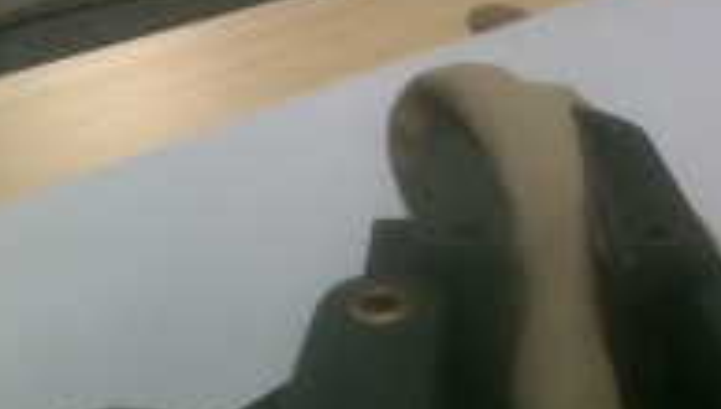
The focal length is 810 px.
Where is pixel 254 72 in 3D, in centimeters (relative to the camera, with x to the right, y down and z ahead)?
(-5.4, -6.9, 42.3)

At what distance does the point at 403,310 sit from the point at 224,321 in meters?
0.23

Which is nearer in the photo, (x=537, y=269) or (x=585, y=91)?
(x=537, y=269)

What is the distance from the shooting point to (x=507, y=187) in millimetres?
90

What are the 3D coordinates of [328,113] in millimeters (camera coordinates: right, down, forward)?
(-14, -43, 375)

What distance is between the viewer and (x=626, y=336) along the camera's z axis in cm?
7.7

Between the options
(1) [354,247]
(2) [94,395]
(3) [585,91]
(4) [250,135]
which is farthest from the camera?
(3) [585,91]

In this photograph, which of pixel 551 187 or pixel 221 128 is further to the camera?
pixel 221 128

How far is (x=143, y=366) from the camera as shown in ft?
0.92

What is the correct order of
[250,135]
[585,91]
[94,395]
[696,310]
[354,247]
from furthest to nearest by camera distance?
1. [585,91]
2. [250,135]
3. [354,247]
4. [94,395]
5. [696,310]

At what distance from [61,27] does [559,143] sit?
1476 millimetres

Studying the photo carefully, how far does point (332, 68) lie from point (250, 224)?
136 millimetres

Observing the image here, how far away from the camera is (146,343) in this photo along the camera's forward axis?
28.7cm

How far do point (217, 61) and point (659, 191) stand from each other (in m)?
0.37

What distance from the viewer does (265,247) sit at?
319 millimetres

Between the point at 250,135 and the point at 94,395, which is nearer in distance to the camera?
the point at 94,395

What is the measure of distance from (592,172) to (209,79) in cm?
34.7

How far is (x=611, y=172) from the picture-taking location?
8.8cm

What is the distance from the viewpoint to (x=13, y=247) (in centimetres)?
30.9

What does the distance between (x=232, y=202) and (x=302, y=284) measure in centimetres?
4.9

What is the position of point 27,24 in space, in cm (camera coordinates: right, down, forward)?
(-56.9, -31.3, 142.6)

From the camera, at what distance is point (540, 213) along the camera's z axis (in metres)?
0.09

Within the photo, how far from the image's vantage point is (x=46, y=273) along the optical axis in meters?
0.30
